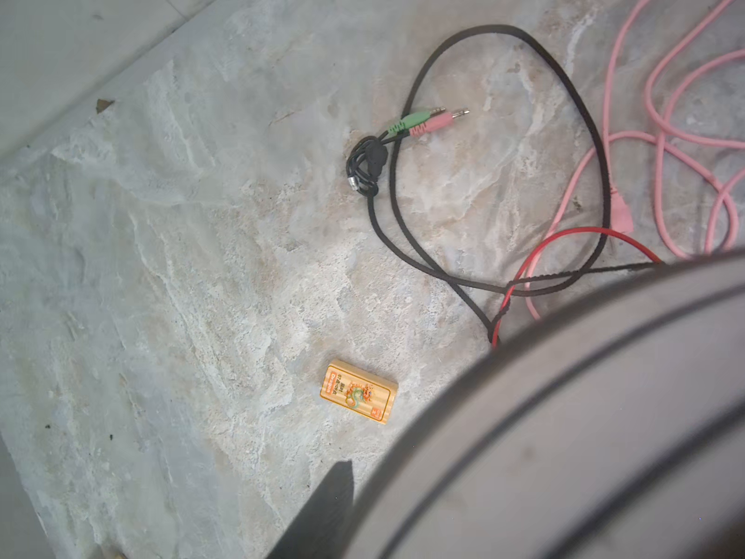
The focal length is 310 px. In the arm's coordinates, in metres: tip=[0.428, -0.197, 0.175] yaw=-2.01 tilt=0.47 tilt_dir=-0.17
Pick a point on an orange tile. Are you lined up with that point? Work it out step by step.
Orange tile: at (360, 391)
Spot straight below the gripper: (440, 360)
Offset right in the picture ≈ -0.065 m
Offset up in the picture ≈ -0.023 m
Picture right, in the arm's axes = (cos(yaw), sin(yaw)) = (cos(-2.01), sin(-2.01)) = (-0.425, -0.905)
Picture up, in the arm's axes = (-sin(yaw), cos(yaw)) = (0.905, -0.425)
Move = offset right × picture right + offset up × picture up = -0.065 × (-0.425, -0.905) + (-0.023) × (0.905, -0.425) = (0.007, 0.069) m
New position = tip + move = (0.428, -0.197) + (0.007, 0.069) = (0.435, -0.128) m
Distance to move = √(0.007² + 0.069²) = 0.069 m
Lined up (within 0.02 m)? 0.069 ≥ 0.02, so no
